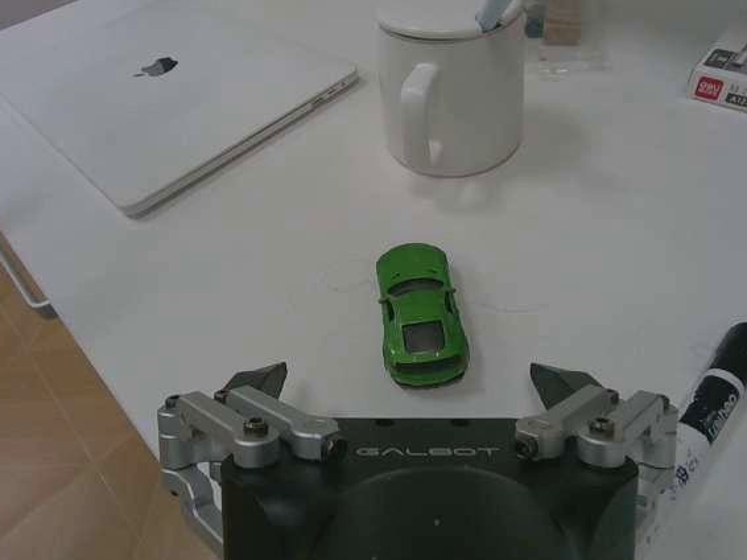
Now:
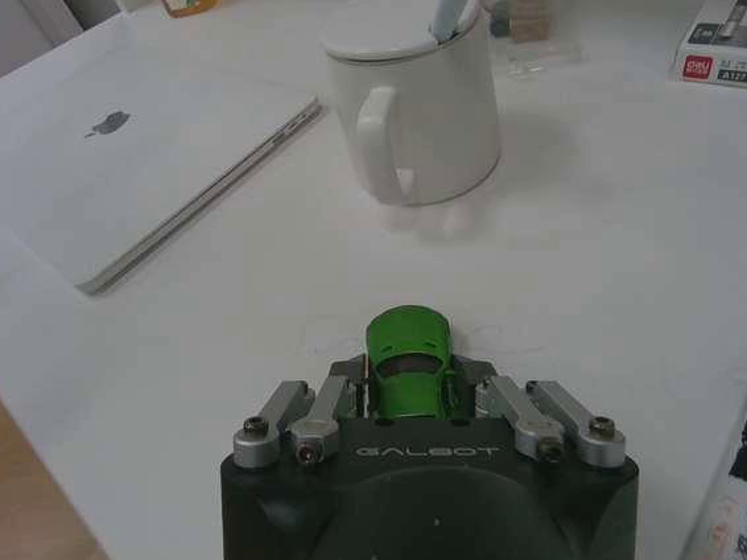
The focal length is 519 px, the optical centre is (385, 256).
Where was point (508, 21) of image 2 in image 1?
[543, 23]
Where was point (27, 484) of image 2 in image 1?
[14, 409]
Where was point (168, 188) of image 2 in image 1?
[211, 132]
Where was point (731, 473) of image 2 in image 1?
[681, 420]
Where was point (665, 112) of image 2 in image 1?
[674, 125]
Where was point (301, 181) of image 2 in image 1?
[335, 143]
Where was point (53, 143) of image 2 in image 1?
[103, 78]
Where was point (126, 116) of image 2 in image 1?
[174, 63]
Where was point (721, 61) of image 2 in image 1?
[730, 85]
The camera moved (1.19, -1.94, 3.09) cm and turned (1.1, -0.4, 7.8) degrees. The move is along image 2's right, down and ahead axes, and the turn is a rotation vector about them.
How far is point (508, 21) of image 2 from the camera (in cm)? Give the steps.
Match in image 1: (543, 23)
Lens distortion: small
Corrected for the turn = (543, 23) rotated by (-1.1, 0.4, -7.8) degrees = (513, 15)
Shift in y = 15 - 21 = -6 px, too small to triangulate
Depth ≈ 39.3 cm
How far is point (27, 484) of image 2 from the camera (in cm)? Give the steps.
Match in image 1: (14, 409)
Lens distortion: small
Corrected for the turn = (14, 409) rotated by (-1.1, 0.4, -7.8) degrees = (42, 468)
Shift in y = 468 - 484 = -16 px
Pixels from centre = 468 - 256 = 212 px
Depth = (focal length × move down - pixels from centre × move ahead) / shift = (519 × (-1.94) - 212 × 3.09) / (-16) = (-1006.86 - 655.08) / (-16) = -1661.94 / (-16) = 103.9 cm
